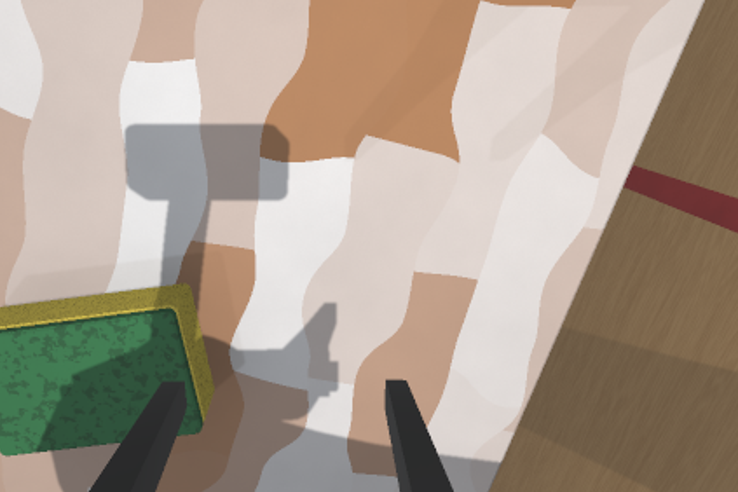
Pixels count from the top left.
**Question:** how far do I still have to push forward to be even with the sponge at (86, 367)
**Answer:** Approx. 7.3 centimeters

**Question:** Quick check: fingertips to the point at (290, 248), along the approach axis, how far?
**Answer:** Approx. 10.7 centimeters

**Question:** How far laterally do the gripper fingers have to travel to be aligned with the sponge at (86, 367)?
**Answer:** Left: 9.0 centimeters

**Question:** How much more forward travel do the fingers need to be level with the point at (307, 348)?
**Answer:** Approx. 10.8 centimeters

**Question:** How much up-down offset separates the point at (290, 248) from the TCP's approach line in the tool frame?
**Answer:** Up: 0.8 centimeters

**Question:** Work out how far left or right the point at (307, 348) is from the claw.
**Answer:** Right: 0.3 centimeters

